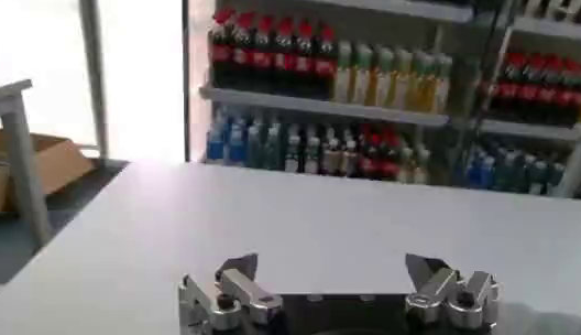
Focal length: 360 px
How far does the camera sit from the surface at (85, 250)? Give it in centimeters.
36.6
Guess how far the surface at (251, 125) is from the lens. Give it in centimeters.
148.6
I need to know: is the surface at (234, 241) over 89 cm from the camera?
no
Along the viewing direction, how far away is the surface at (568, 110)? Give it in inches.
51.2
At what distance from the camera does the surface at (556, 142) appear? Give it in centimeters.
151.4
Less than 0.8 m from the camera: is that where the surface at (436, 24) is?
no
